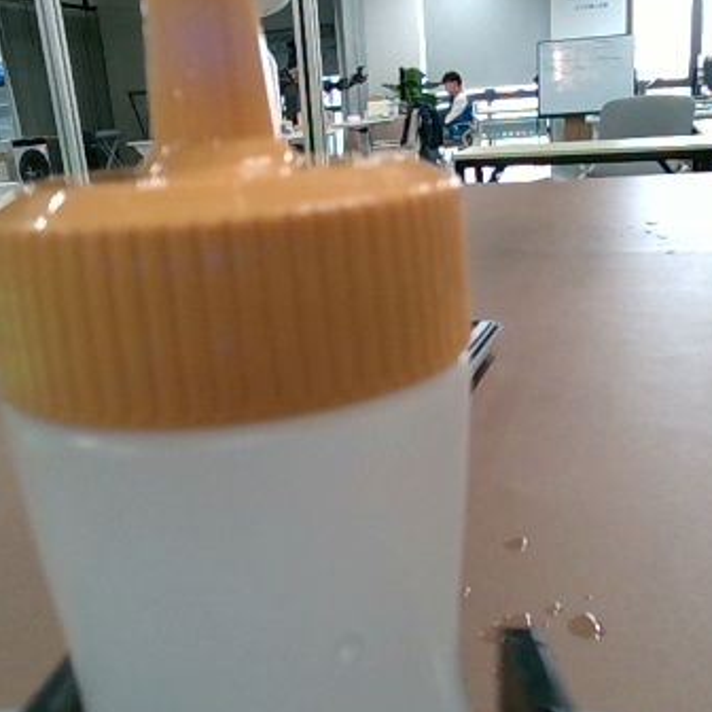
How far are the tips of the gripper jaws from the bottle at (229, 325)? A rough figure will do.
It measures 10 centimetres.
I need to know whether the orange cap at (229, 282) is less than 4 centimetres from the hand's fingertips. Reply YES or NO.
NO
